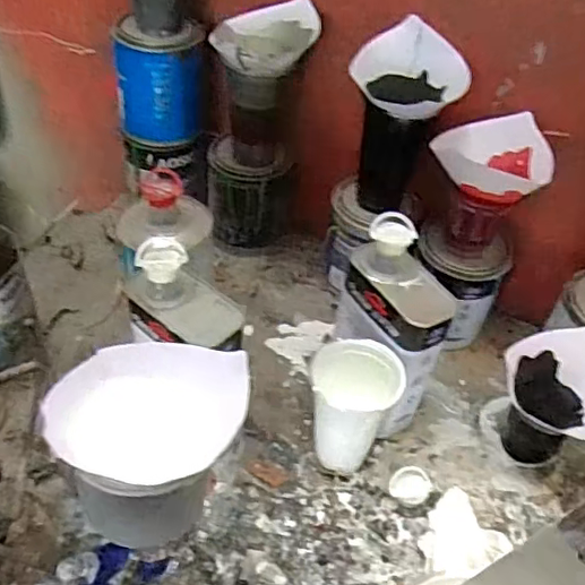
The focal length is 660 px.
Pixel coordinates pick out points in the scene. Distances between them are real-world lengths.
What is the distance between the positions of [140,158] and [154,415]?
52.1 cm

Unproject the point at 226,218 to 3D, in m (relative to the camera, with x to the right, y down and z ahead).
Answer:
(-0.086, -0.096, 0.864)

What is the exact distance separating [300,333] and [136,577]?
13.31 inches

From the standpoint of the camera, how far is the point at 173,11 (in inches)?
29.37

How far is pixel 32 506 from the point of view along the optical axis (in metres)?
0.63

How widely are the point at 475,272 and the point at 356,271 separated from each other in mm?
168

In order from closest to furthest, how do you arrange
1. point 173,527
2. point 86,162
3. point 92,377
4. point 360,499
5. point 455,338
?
point 92,377, point 173,527, point 360,499, point 455,338, point 86,162

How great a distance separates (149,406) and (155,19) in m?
0.51

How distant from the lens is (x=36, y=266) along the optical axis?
80.6cm

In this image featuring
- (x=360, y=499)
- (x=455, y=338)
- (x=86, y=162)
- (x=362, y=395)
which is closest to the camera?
(x=362, y=395)

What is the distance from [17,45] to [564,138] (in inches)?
32.67

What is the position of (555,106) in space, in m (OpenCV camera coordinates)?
(0.265, -0.187, 0.661)

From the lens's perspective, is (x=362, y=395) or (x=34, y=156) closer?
(x=362, y=395)

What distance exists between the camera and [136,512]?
1.463 ft

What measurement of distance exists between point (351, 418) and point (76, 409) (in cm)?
28.3

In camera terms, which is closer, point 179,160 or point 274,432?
point 274,432

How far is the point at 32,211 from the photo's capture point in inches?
50.08

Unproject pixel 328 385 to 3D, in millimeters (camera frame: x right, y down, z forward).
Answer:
(33, 84, 596)

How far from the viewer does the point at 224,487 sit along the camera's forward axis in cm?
65.9

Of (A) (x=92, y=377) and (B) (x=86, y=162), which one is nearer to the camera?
(A) (x=92, y=377)

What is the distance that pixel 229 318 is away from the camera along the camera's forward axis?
583 mm

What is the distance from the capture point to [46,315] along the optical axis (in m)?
0.78

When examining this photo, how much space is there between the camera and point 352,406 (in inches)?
23.35
